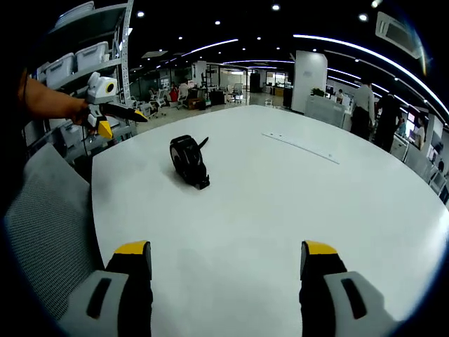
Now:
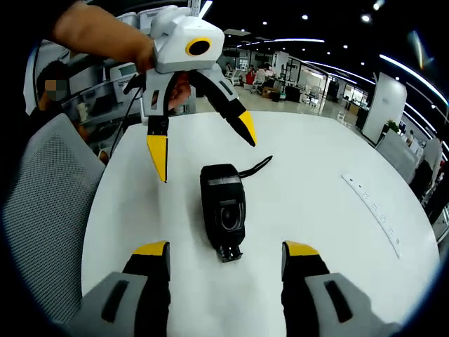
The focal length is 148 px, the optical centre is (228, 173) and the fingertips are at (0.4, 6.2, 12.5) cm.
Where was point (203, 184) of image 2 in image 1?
[174, 145]
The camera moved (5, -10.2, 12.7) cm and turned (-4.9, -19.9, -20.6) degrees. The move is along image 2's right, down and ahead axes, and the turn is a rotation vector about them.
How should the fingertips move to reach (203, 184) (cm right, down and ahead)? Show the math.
In image 1: (174, 145)
Lens distortion: small
Without the rotation = (174, 145) rotated by (4.9, 19.9, 20.6) degrees = (241, 126)
Shift in y = 126 - 184 = -58 px
Pixels from centre = 126 - 173 = -47 px
Depth = (focal length * move down - pixels from centre * move ahead) / shift = (148 * (-10.2) - (-47) * 12.7) / (-58) = (-1509.6 - (-596.9)) / (-58) = -912.7 / (-58) = 15.7 cm
Right of the camera = (x - centre x) * depth / focal length = (203 - 228) * 15.7 / 148 = -2.7 cm
Down from the camera = (y - centre y) * depth / focal length = (184 - 173) * 15.7 / 148 = 1.2 cm
Offset = (right, down, depth) - fingertips = (-2.7, 1.2, 15.7) - (0.4, 6.2, 12.5) = (-3.1, -5.0, 3.2) cm
Is that point where the fingertips would close? no
